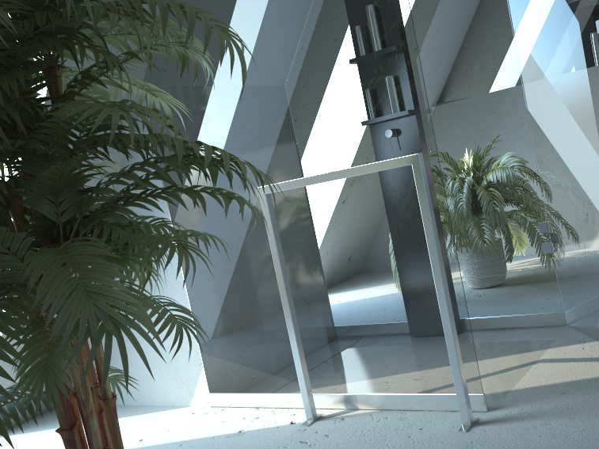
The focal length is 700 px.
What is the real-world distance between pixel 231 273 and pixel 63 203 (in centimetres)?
143

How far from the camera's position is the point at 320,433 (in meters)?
2.37

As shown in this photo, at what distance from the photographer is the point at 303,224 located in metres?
2.54

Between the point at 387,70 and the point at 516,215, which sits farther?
the point at 516,215

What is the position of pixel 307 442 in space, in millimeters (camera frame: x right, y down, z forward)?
(25, 724, 2322)

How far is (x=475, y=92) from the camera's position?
313 cm

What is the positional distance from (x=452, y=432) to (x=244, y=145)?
4.13 ft

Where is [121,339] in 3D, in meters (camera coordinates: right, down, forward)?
(-0.27, 0.17, 1.06)

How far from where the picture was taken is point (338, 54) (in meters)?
2.35

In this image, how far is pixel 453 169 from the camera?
3.24 metres

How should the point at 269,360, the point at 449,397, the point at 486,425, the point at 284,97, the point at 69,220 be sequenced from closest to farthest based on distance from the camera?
the point at 69,220, the point at 486,425, the point at 449,397, the point at 284,97, the point at 269,360

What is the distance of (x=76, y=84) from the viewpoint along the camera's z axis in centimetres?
140

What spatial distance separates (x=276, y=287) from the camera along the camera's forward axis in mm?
2660

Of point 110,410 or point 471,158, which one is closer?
point 110,410

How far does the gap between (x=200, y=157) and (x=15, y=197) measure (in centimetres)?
43

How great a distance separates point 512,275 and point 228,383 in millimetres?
1357

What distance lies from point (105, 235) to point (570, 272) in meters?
2.13

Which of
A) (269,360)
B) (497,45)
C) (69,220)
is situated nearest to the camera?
(69,220)

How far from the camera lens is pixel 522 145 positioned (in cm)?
305

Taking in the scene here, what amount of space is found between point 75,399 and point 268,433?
1105 mm

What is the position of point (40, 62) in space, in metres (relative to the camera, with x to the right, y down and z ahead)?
(-0.51, -0.32, 1.40)

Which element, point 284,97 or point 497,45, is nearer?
point 284,97

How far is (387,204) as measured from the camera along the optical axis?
2.33 metres
